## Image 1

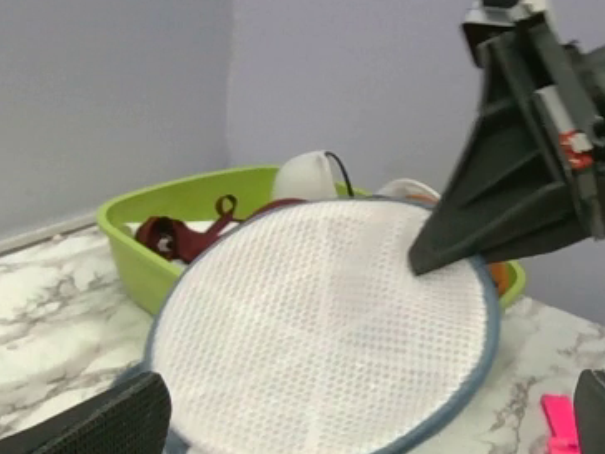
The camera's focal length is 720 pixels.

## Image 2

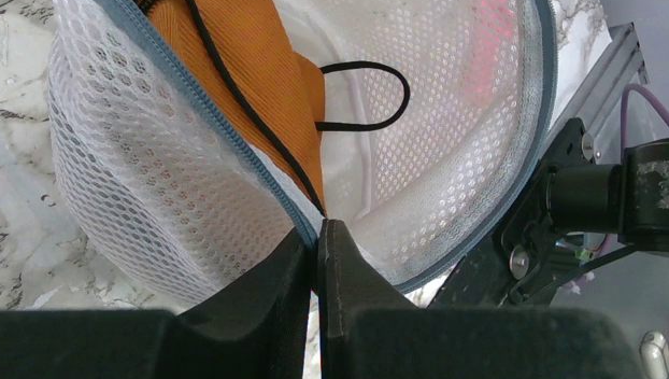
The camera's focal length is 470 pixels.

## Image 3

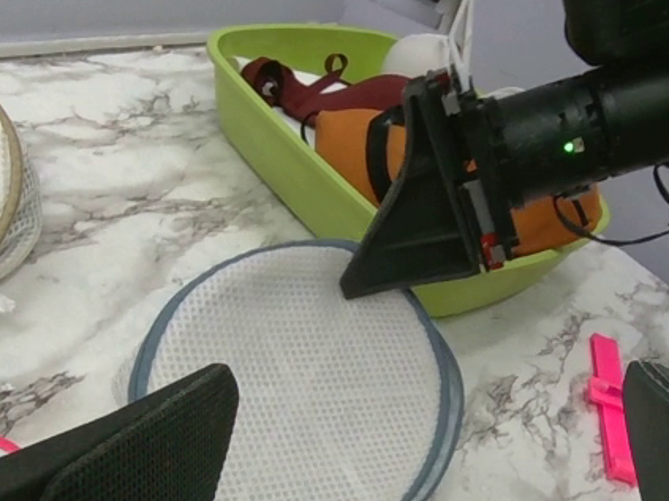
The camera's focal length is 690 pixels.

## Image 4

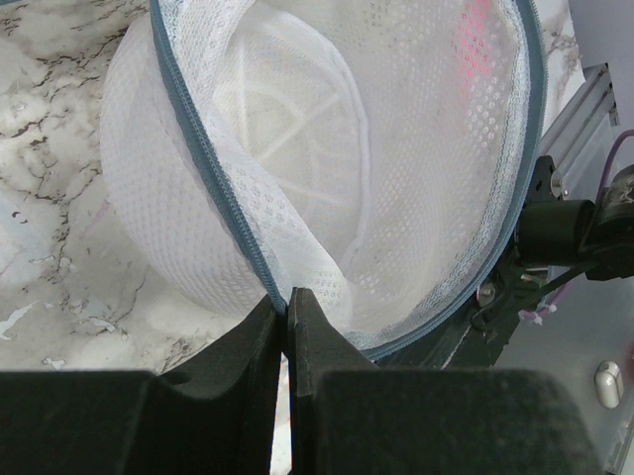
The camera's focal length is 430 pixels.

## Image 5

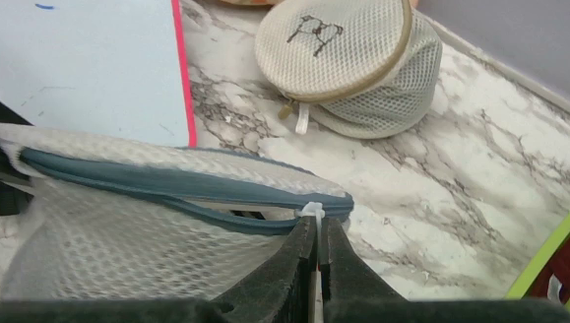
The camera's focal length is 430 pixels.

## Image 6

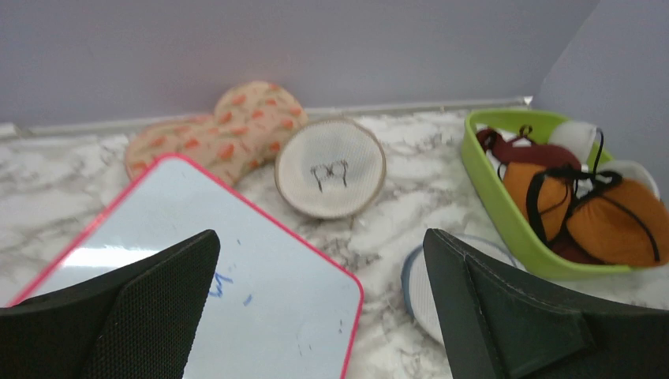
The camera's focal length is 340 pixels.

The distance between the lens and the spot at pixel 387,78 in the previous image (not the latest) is 37 centimeters.
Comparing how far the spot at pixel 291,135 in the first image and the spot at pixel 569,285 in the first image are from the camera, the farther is the spot at pixel 291,135 in the first image.
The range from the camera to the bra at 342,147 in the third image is 55 centimeters.
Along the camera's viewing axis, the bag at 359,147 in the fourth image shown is 28 centimeters out.
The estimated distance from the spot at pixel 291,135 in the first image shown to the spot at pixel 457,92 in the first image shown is 25 centimeters.
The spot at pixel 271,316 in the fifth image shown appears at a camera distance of 6 centimeters.
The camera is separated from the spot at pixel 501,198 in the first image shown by 32 centimeters.
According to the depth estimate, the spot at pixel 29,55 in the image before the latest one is 36 centimeters from the camera.
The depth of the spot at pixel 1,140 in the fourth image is 17 centimeters.
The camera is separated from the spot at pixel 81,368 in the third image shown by 43 centimeters.
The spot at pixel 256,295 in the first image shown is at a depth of 34 centimeters.
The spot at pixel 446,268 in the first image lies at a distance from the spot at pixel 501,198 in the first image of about 4 centimeters.
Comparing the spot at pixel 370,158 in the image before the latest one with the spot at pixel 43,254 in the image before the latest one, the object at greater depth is the spot at pixel 370,158 in the image before the latest one.
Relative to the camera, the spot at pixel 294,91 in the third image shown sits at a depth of 65 centimeters.
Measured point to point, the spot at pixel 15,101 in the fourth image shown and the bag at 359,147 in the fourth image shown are 19 centimeters apart.
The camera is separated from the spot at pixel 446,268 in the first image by 33 centimeters.
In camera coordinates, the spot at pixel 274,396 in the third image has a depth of 37 centimeters.
